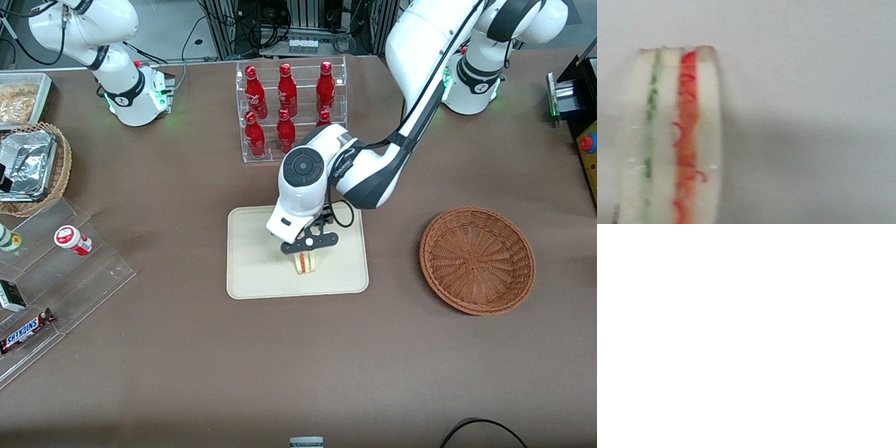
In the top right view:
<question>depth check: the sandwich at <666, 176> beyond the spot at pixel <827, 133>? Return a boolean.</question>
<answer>False</answer>
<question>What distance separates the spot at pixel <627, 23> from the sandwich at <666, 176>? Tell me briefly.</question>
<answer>That's roughly 10cm.</answer>
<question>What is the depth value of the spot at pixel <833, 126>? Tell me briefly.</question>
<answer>28cm or so.</answer>
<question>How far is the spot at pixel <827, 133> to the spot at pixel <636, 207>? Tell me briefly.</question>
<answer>Looks like 13cm.</answer>
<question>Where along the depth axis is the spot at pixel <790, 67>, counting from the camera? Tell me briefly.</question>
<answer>I'd estimate 27cm.</answer>
